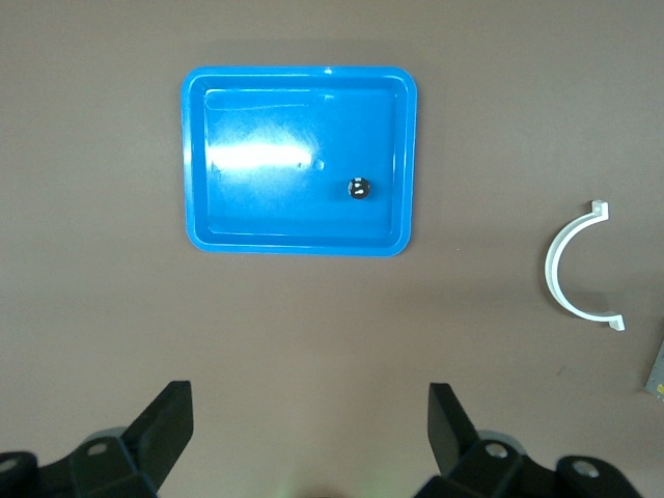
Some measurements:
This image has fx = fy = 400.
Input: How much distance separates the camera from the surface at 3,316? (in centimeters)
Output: roughly 66.5cm
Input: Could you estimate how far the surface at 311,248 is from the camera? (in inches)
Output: roughly 23.6in
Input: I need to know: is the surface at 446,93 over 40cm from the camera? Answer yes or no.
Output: yes
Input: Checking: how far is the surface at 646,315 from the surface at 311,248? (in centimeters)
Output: roughly 52.9cm
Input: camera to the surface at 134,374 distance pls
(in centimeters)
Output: roughly 67.3cm
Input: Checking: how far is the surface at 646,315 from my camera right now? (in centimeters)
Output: roughly 61.8cm
